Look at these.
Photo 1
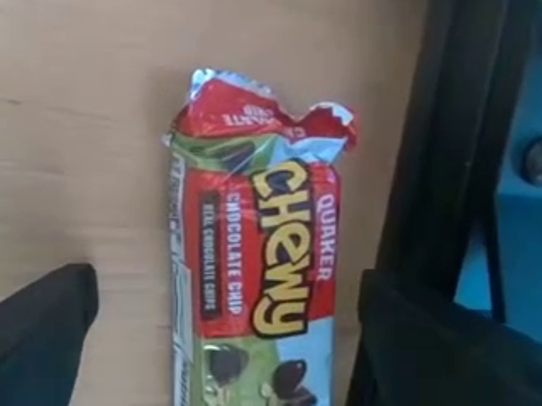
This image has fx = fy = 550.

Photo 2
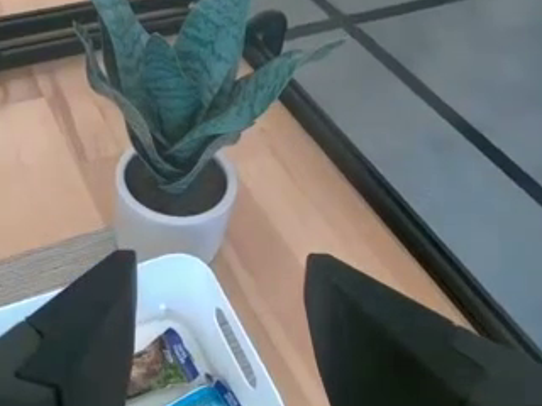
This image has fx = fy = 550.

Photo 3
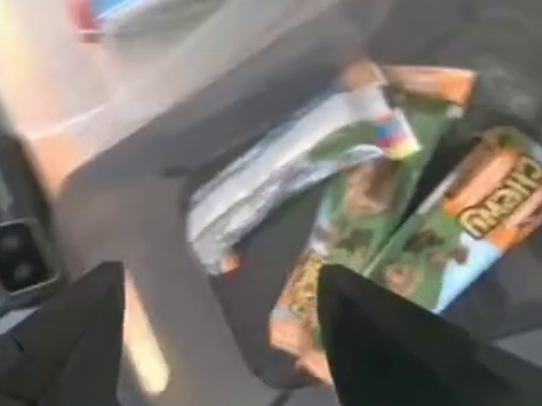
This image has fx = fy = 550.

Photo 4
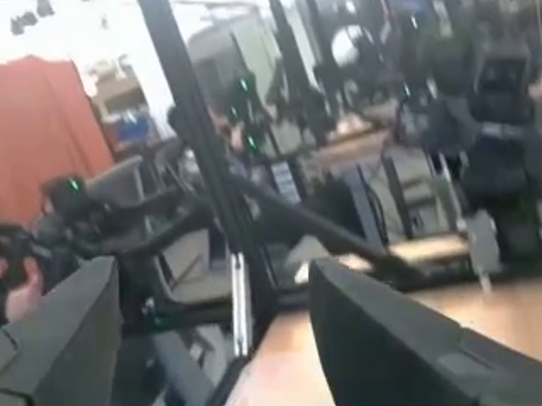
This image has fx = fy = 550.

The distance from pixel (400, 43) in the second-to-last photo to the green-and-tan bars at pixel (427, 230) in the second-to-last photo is 2.9 inches.
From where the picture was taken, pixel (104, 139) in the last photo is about 135.5 inches away.
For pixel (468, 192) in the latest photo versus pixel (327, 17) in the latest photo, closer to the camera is pixel (468, 192) in the latest photo.
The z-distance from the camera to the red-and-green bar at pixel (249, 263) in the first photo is 3.9 inches.
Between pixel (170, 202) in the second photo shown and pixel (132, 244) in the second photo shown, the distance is 2.0 inches.
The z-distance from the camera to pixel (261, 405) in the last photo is 25.4 inches.
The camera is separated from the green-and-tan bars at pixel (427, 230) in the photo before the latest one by 8.2 inches.
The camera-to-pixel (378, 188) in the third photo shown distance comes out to 8.7 inches.
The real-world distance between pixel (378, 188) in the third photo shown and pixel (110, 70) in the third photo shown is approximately 6.3 inches.
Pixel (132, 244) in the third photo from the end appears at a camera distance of 16.9 inches.
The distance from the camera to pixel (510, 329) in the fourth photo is 25.6 inches.
